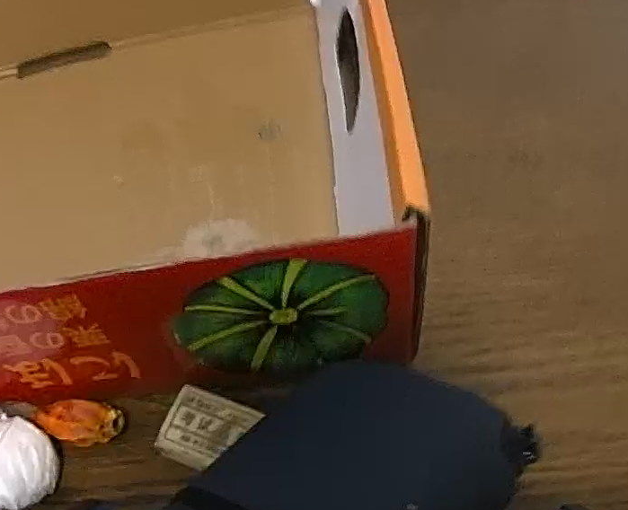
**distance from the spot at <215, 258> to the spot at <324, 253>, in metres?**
About 0.026 metres

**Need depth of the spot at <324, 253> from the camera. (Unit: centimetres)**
About 15.9 centimetres

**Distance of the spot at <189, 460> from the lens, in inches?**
About 7.5 inches

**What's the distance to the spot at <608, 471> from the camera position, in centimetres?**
About 18.1 centimetres

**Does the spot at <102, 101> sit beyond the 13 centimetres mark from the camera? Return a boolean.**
True

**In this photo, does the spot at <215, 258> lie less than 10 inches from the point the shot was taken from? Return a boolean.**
True

